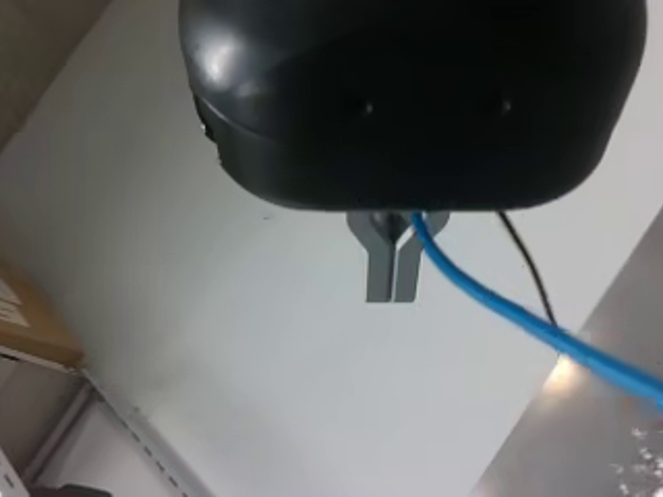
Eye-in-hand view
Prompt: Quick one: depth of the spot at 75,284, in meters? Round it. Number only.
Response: 1.65

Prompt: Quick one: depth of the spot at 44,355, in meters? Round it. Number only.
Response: 1.37

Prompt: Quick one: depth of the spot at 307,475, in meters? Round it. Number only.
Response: 1.11

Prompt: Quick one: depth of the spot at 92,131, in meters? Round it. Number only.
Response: 1.91

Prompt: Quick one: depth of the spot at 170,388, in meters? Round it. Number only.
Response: 1.35

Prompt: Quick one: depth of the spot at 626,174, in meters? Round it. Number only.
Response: 1.02

